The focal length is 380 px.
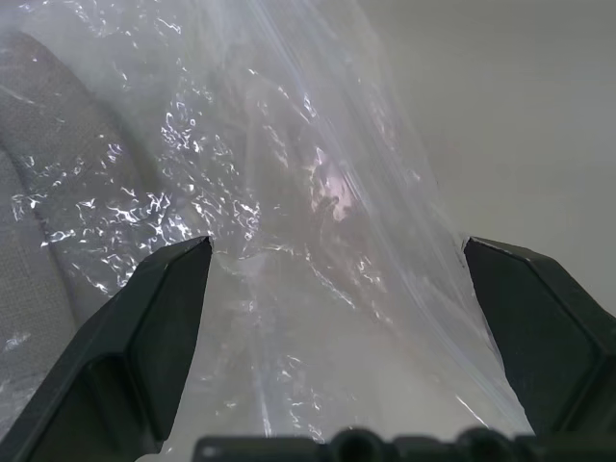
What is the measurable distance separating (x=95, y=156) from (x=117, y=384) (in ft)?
0.244

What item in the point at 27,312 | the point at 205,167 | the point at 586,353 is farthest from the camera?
the point at 205,167

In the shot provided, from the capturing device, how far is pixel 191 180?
4.88 inches

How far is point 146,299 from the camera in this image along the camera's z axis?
0.220 ft

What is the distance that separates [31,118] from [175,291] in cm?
7.5

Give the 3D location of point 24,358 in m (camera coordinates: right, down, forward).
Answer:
(-0.067, 0.030, 0.089)

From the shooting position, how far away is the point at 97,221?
10.4 cm

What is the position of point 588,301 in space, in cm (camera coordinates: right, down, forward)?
(5.1, 1.3, 6.8)

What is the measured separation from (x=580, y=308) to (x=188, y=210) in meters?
0.102

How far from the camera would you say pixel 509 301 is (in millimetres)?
83

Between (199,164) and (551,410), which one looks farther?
(199,164)

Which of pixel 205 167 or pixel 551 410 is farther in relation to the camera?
pixel 205 167

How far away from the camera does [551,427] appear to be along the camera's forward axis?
69 mm

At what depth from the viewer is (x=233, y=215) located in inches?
4.91

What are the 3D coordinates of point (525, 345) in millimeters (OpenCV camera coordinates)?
(44, 23, 77)

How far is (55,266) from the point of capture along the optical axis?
97 millimetres

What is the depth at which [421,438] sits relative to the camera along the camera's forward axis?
6.1 cm

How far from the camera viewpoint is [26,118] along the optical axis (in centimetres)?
10.7

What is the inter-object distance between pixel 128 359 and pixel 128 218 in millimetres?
57

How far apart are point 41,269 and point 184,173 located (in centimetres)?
4.9

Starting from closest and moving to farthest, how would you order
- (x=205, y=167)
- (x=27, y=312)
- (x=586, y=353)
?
(x=586, y=353)
(x=27, y=312)
(x=205, y=167)
